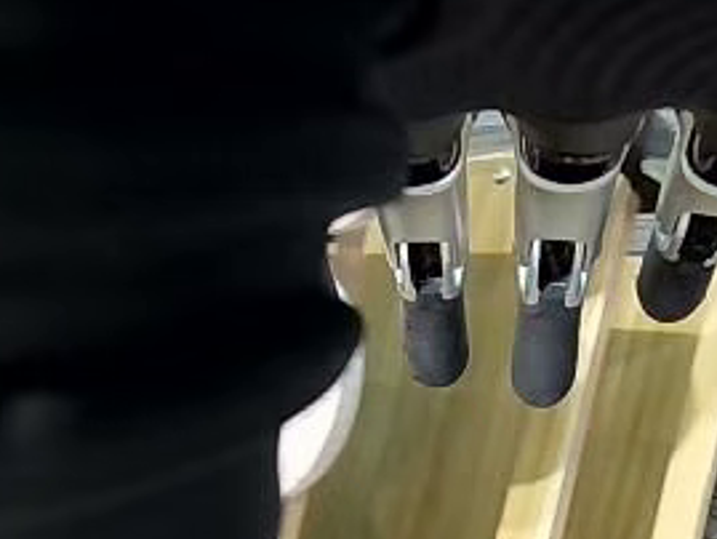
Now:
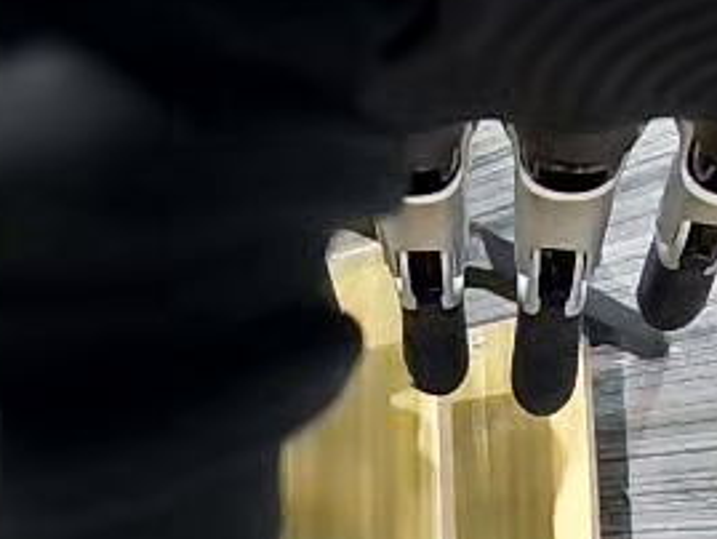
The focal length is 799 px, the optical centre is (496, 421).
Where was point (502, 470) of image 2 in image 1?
[630, 408]
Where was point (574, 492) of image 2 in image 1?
[695, 448]
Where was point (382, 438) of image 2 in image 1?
hidden
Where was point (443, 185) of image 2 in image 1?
on the gripper
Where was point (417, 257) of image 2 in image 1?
on the gripper
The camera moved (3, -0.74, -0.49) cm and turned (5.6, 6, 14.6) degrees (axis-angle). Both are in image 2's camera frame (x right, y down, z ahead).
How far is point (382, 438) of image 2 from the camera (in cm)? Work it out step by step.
Match in image 1: hidden, so can't triangulate
Depth by eye ≈ 42.1 cm
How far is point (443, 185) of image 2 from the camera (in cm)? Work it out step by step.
Match in image 1: it moves with the camera, so can't triangulate
Depth by eye ≈ 11.8 cm
